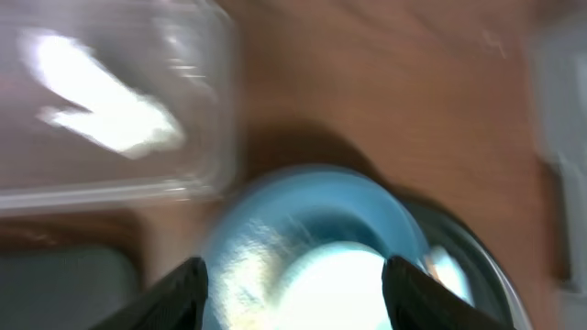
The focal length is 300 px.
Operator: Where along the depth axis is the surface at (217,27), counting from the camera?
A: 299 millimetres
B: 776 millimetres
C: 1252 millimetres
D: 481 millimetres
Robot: A: 299 millimetres
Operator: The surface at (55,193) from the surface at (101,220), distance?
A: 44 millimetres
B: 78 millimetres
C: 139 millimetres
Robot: A: 44 millimetres
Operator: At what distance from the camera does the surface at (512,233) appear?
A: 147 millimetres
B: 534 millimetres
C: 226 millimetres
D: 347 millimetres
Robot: D: 347 millimetres
